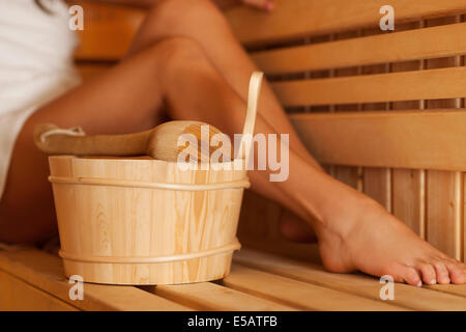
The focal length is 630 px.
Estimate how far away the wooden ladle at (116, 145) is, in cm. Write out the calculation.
Edge pixels: (35, 140), (210, 140)
Physical span ≈ 26.3 cm
Span in pixels = 210 - 35 = 175 px
Distance from the camera = focal length * physical span / span in pixels = 630 * 26.3 / 175 = 94.7 cm
